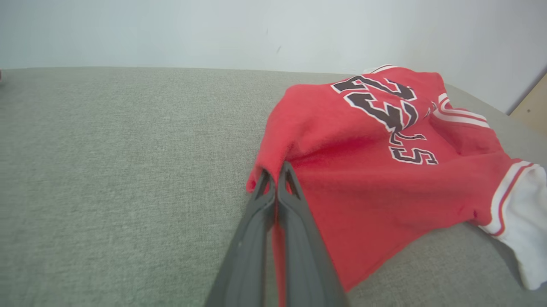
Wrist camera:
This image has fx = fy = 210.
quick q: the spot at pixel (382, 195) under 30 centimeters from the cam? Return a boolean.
True
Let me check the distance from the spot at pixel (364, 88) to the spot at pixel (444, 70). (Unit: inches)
29.8 inches.
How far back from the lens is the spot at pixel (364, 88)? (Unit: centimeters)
19.0 centimeters.
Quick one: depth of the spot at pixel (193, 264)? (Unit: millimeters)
118 millimeters.
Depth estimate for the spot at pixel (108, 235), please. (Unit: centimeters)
12.0 centimeters.
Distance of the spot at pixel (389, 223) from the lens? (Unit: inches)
6.2 inches.
